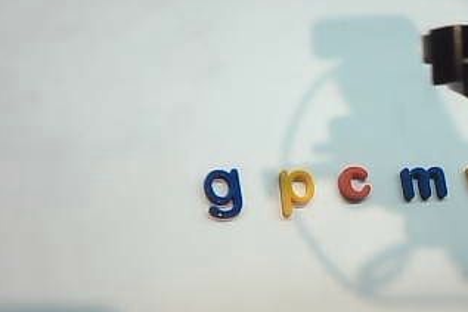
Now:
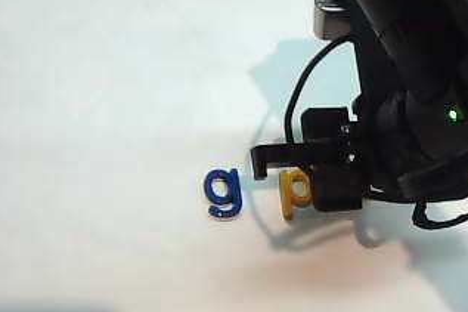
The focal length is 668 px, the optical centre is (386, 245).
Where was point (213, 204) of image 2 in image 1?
[213, 205]
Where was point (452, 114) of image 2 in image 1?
moved
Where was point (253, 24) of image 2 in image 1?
[253, 23]
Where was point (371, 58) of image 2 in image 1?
moved
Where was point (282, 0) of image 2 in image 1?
out of view
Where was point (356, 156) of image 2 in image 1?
moved
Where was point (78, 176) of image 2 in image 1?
[78, 175]
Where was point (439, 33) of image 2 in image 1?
moved
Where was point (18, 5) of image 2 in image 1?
[18, 3]
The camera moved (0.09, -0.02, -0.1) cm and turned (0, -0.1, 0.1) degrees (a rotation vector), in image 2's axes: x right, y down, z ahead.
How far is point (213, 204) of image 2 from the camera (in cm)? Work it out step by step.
Match in image 1: (213, 205)
Lens distortion: small
Corrected for the turn = (213, 205) rotated by (0, 0.1, -0.1) degrees = (214, 205)
Disparity in x = 214 − 213 = 1 px, too small to triangulate
Depth by eye ≈ 43.8 cm
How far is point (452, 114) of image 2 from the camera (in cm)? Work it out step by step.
Match in image 1: it moved, so can't triangulate
Depth by eye ≈ 28.1 cm
